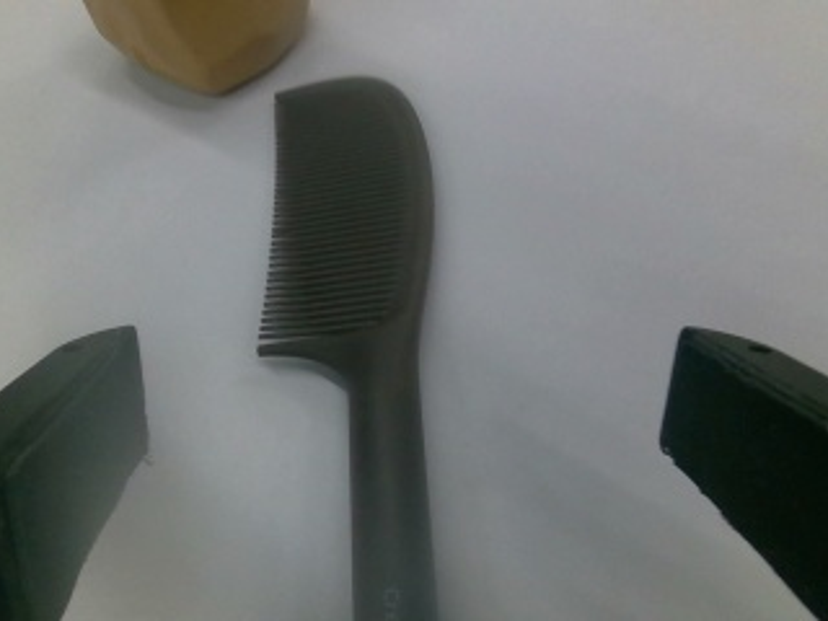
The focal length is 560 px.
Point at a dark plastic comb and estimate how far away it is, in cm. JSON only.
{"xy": [353, 179], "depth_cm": 18.2}
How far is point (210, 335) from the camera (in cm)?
17.2
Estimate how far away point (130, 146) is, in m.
0.21
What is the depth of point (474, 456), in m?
0.15
